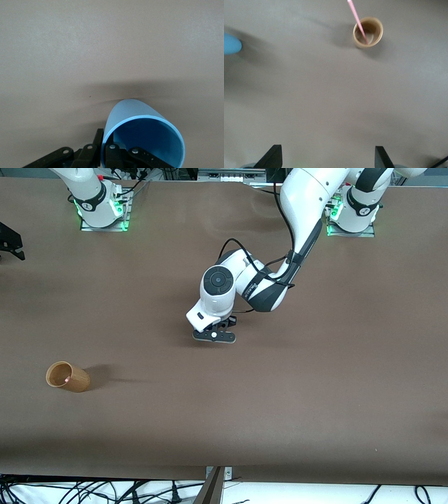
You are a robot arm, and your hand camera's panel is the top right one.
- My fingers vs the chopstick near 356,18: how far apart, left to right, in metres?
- 0.056 metres right
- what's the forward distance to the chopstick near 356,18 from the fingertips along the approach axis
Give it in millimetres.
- 273 millimetres
